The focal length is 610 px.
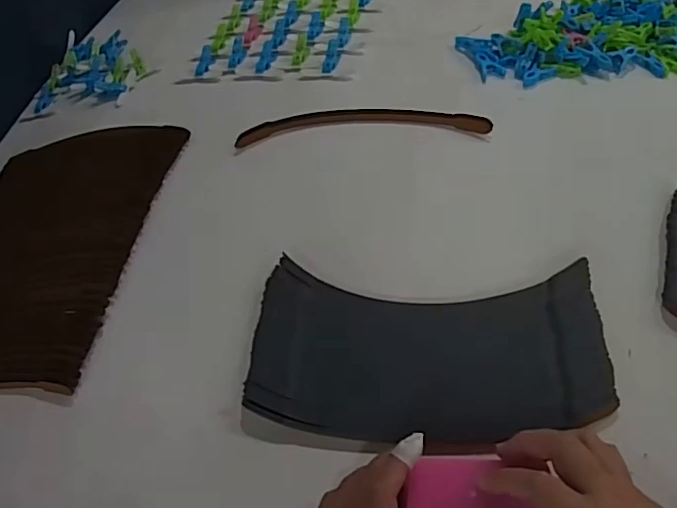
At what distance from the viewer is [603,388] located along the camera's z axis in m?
0.45

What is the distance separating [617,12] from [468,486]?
0.71m

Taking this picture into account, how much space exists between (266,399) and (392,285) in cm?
14.9

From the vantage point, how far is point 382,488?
0.36 m

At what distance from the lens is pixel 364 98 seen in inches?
29.09

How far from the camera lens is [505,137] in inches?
25.91

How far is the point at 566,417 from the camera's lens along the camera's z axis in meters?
0.44

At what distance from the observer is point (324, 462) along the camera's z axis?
45.5 centimetres

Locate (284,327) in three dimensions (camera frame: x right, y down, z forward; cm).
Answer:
(-4.8, 6.3, 53.4)

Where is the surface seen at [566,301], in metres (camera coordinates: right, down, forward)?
(0.198, 0.039, 0.507)

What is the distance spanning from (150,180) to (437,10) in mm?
495

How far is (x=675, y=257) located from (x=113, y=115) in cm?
72.0

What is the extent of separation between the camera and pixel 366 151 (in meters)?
0.67

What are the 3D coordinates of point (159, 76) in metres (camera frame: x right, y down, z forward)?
(-0.275, -0.269, 0.872)

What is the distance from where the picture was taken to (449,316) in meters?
0.51

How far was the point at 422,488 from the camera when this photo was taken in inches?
15.03
